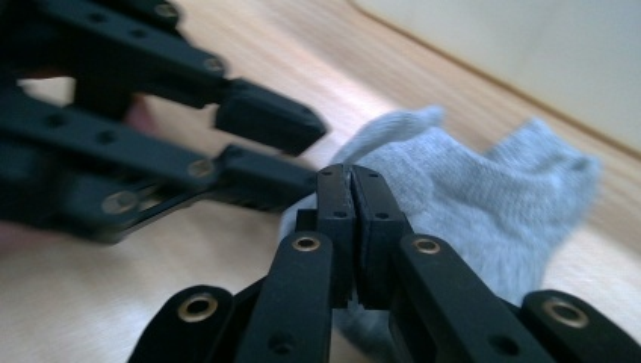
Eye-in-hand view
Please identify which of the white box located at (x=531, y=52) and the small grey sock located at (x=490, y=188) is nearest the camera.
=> small grey sock
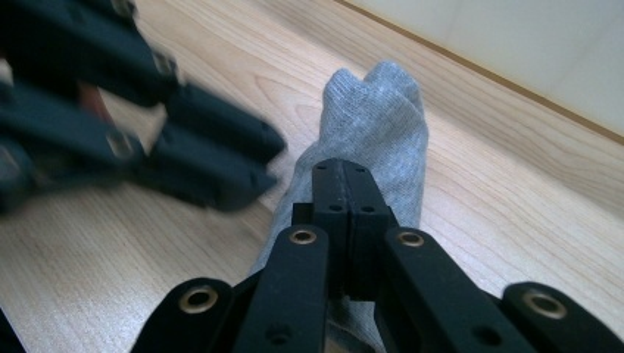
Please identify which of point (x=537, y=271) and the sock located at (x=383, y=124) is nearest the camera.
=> sock located at (x=383, y=124)
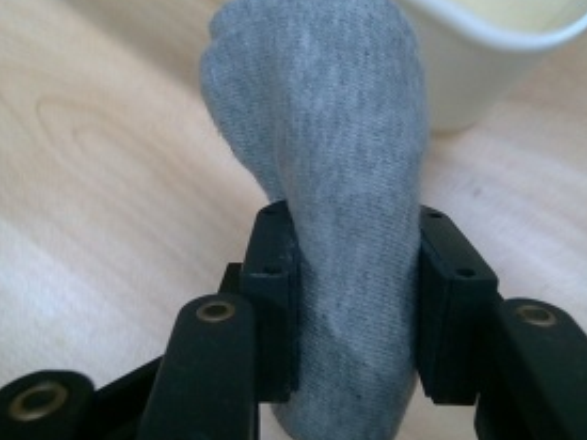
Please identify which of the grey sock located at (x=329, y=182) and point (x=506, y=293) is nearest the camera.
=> grey sock located at (x=329, y=182)
